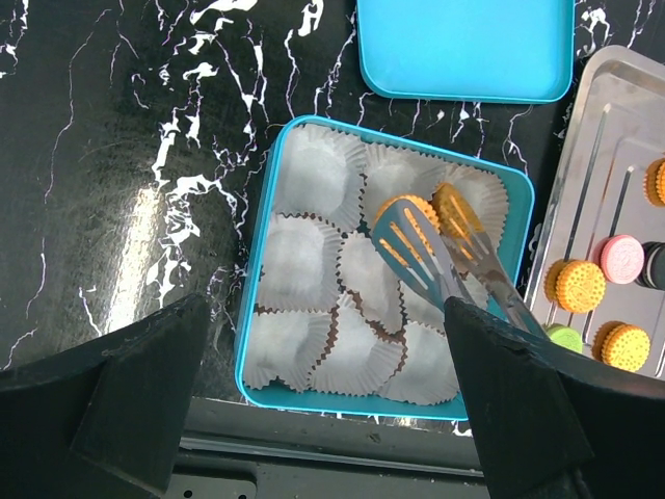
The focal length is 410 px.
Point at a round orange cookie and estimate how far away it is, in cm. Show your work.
Position in the image: (580, 281)
Endpoints: (580, 261), (580, 312)
Size in the image = 312 - 261 = 51 px
Real size ≈ 4.6 cm
Distance = focal length · real size / size in the image = 410 · 4.6 / 51 = 37.0 cm
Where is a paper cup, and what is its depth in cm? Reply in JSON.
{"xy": [319, 182], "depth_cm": 29.3}
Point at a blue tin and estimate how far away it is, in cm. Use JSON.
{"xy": [481, 51], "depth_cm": 32.3}
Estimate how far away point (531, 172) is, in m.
0.348
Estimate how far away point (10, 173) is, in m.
0.253
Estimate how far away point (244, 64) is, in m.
0.281
